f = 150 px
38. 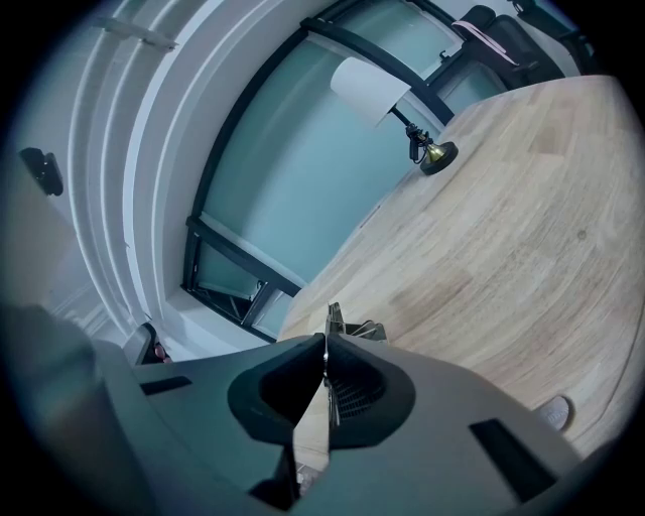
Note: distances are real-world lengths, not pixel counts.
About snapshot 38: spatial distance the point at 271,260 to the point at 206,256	72 centimetres
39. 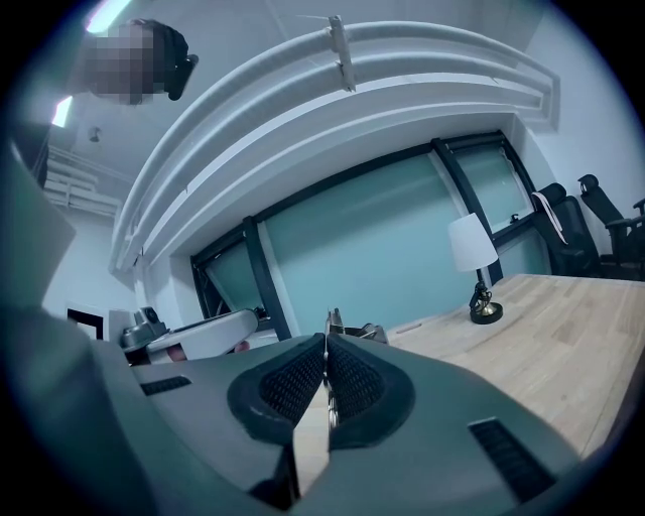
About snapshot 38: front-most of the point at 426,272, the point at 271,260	the point at 426,272
